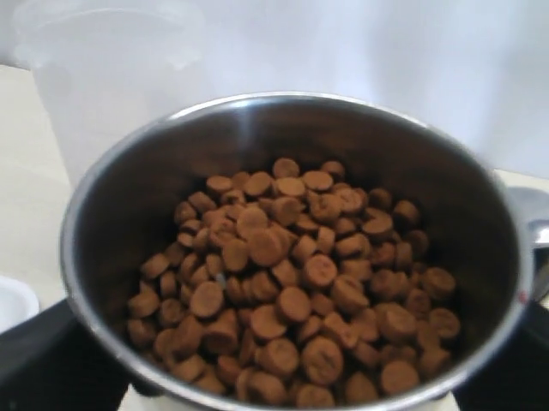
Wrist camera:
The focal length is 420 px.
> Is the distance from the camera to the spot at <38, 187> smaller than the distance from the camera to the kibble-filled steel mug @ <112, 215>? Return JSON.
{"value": false}
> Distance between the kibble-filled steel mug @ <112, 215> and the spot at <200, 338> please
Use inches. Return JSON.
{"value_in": 1.3}
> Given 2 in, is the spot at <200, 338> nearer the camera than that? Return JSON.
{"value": false}
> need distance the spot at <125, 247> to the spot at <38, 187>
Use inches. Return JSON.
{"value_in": 12.0}
